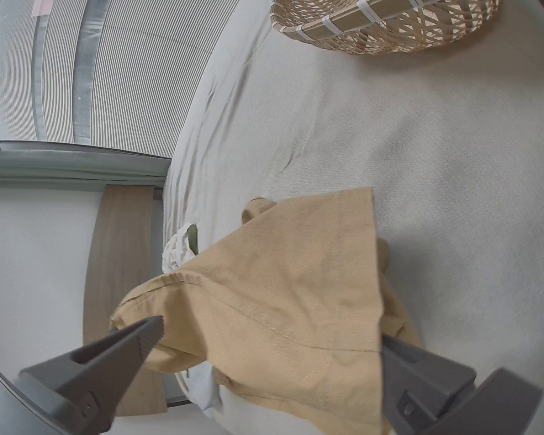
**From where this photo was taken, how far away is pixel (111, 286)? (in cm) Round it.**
74 centimeters

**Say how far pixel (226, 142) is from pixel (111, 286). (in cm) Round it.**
102 centimeters

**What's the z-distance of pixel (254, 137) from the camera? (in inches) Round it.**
12 inches

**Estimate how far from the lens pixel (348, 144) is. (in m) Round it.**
0.17 meters

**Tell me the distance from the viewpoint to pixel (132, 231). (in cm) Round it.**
100 centimeters

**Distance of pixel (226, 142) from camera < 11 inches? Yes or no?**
no

